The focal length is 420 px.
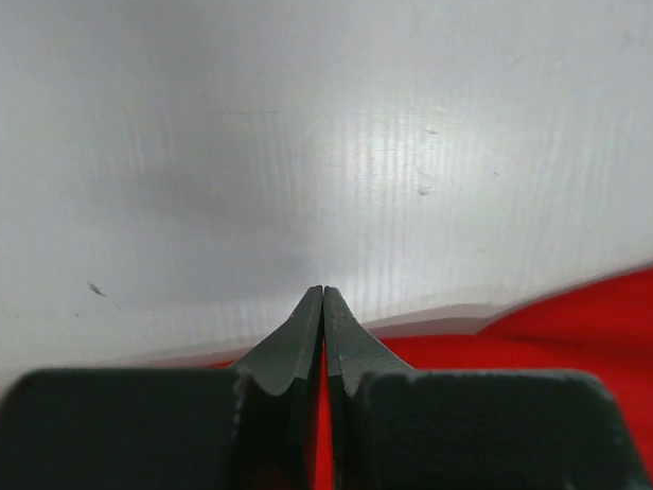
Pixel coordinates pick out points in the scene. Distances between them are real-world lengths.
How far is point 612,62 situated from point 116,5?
18.0cm

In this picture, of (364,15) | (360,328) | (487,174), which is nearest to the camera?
(360,328)

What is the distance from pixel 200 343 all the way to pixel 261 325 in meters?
0.026

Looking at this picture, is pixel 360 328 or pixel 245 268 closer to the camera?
pixel 360 328

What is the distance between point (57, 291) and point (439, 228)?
15.3cm

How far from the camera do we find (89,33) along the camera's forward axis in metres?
0.137

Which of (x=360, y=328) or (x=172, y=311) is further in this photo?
(x=172, y=311)

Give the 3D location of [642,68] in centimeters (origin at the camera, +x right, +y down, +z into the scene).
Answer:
(12.2, -6.8, 15.9)

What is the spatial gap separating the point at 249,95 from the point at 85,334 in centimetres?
11.5

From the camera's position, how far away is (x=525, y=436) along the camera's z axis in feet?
0.097

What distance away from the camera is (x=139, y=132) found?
0.483 feet

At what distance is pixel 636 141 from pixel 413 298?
0.363ft

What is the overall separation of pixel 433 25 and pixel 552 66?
0.049 m

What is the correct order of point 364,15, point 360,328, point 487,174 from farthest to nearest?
point 487,174 → point 364,15 → point 360,328

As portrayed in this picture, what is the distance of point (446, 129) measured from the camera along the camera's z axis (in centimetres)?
15.9

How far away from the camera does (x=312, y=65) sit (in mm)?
147

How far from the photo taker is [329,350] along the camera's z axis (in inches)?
3.56

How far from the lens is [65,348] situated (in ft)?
0.550

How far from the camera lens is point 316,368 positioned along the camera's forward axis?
8.0 centimetres

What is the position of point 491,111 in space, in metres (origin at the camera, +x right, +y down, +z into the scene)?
(0.063, -0.051, 0.158)

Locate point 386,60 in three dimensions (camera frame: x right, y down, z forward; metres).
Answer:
(0.022, -0.066, 0.149)

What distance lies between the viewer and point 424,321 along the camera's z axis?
0.595 feet

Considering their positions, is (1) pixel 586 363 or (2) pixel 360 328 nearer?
(2) pixel 360 328
